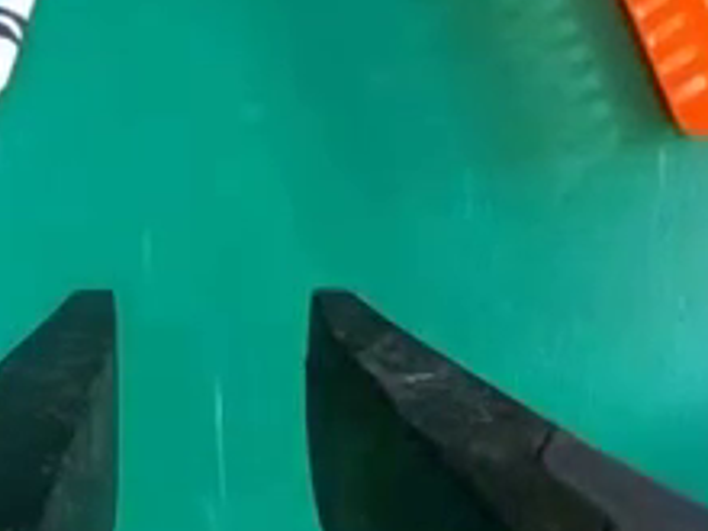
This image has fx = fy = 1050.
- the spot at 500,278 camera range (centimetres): 23.8
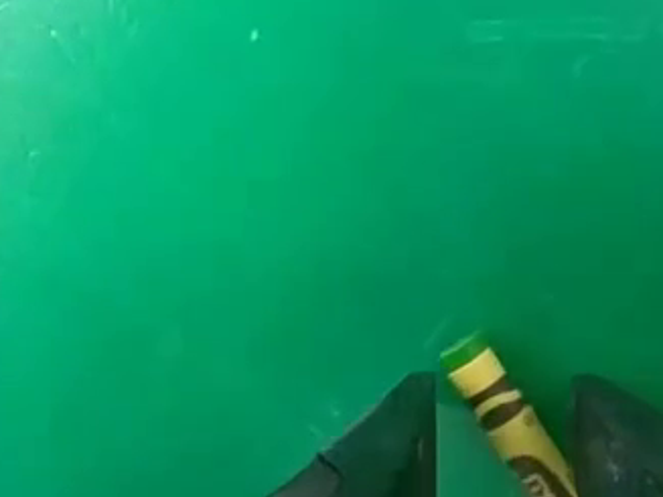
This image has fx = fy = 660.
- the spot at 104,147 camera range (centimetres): 13.1
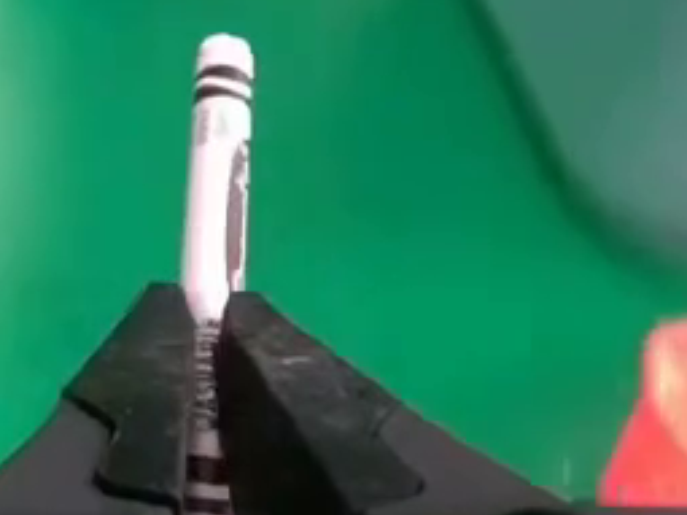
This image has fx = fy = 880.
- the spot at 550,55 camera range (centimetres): 33.5
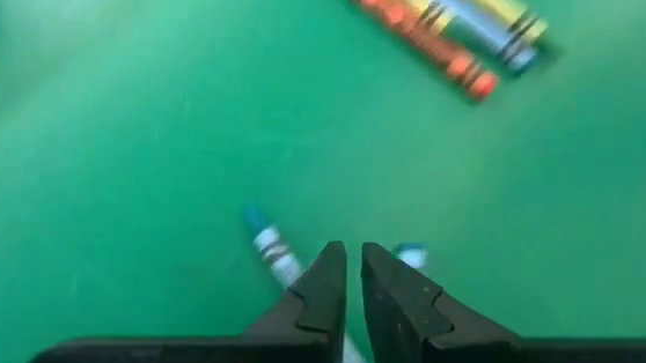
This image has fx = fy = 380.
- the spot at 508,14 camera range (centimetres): 16.3
